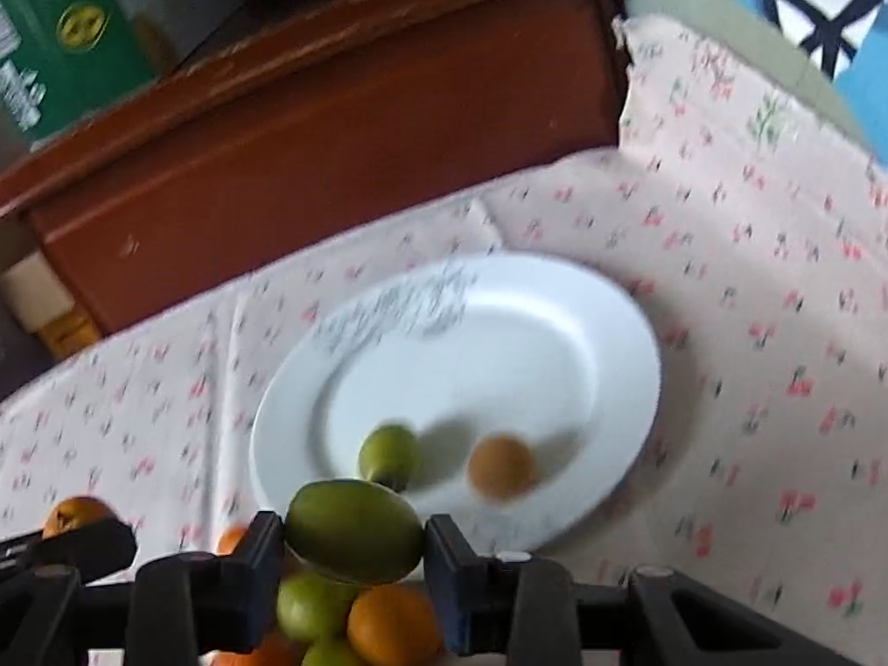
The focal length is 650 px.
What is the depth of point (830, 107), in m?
0.200
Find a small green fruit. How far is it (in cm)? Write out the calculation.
Position in the image: (389, 451)
Edges: (362, 443), (421, 465)
Apparent size = sqrt((421 - 362)^2 + (465 - 443)^2) = 63 px
Physical size ≈ 2.7 cm
Depth = focal length * physical size / apparent size = 650 * 2.7 / 63 = 27.9 cm
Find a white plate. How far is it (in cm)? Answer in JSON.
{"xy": [534, 320], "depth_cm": 33.2}
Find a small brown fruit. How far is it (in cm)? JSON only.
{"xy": [500, 465], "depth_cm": 25.2}
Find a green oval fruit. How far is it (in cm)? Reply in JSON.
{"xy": [353, 531], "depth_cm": 13.7}
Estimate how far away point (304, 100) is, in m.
0.393
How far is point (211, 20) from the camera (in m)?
0.473
